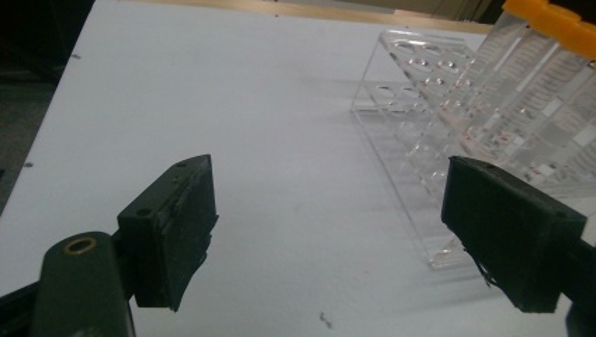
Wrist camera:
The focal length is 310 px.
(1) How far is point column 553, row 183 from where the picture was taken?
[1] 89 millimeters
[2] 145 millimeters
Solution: 2
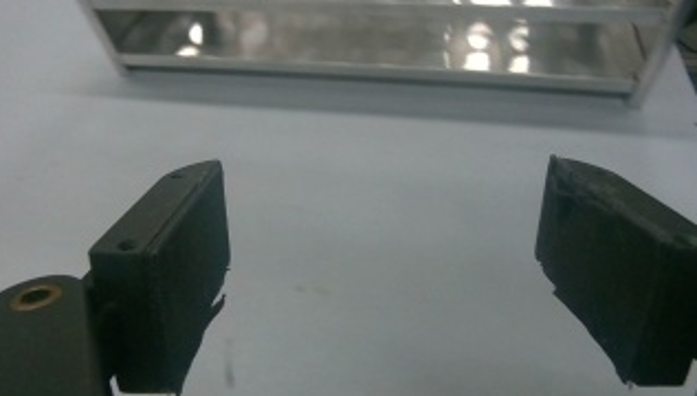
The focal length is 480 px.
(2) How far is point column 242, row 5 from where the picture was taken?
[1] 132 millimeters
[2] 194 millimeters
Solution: 2
